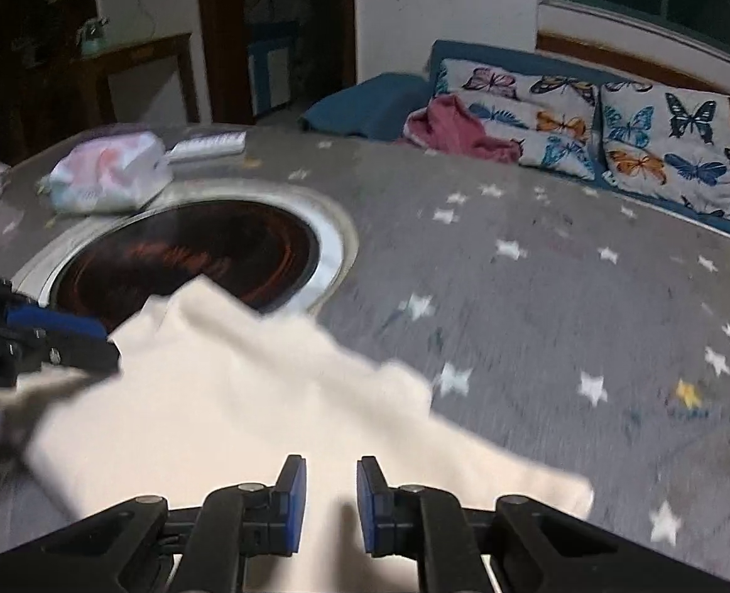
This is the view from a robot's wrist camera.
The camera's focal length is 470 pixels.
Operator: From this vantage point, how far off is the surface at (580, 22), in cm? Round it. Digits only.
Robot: 181
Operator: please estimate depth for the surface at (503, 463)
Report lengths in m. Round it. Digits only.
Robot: 0.18
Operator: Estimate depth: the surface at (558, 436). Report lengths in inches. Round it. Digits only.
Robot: 9
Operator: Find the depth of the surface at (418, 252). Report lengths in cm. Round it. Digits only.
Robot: 37
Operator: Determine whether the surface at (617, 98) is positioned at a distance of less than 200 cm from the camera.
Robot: yes
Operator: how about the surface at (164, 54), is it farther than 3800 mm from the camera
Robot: no
